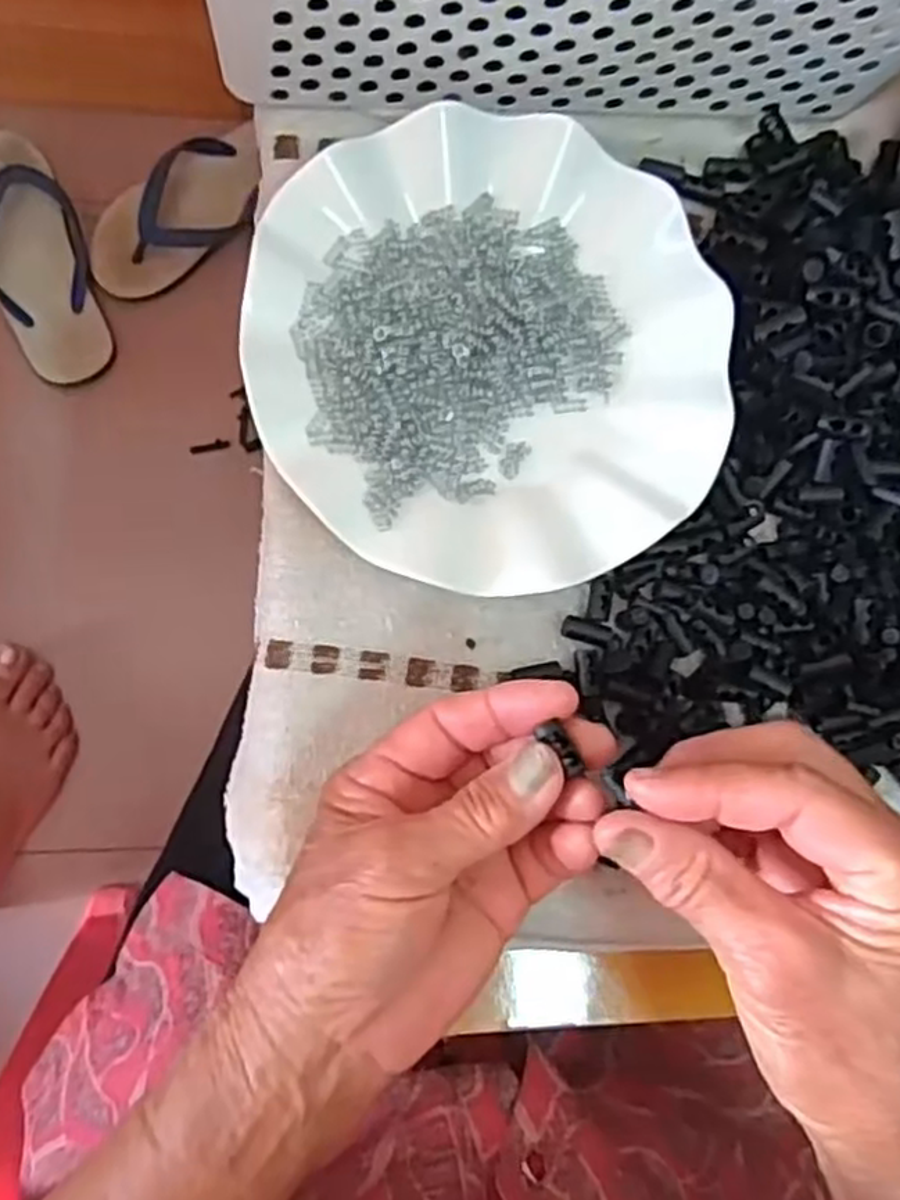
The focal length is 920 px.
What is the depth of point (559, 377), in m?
0.341
